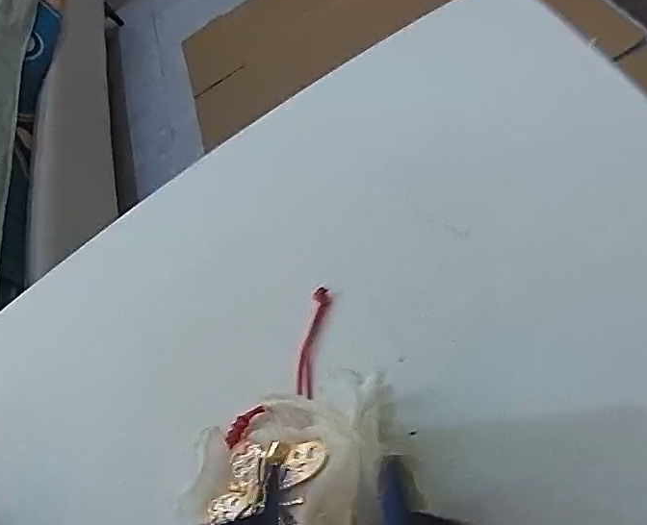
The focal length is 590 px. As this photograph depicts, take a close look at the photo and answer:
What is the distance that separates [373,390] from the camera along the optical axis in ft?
0.52

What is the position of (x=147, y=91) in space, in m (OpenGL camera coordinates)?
(-0.383, 0.381, -1.228)

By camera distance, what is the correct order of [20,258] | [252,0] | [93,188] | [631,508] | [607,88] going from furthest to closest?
[252,0], [93,188], [20,258], [607,88], [631,508]

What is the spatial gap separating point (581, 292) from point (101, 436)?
171mm

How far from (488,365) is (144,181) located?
1004 mm

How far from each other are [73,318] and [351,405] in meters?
0.15

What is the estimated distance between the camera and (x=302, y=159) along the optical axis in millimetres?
219

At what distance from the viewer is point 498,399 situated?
0.473ft

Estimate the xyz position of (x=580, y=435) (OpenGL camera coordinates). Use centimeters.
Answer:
(6.2, -4.1, -13.0)

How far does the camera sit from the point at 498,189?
0.17 meters

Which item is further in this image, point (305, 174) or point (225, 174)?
point (225, 174)

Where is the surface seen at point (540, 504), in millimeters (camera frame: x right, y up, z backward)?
(52, -57, -126)

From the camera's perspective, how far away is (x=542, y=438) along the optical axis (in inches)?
5.26

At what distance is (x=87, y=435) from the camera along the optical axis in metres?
0.21

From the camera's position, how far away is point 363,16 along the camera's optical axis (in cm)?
100.4

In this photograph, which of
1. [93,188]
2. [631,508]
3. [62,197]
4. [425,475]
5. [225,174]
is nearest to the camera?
[631,508]

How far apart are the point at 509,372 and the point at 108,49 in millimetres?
1431

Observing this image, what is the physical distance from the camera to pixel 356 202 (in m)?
0.20

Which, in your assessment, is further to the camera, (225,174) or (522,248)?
(225,174)

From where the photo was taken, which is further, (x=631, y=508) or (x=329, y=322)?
(x=329, y=322)

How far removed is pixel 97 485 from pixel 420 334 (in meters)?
0.13

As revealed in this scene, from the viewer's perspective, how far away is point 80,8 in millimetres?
1196

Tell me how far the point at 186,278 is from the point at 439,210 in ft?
0.32
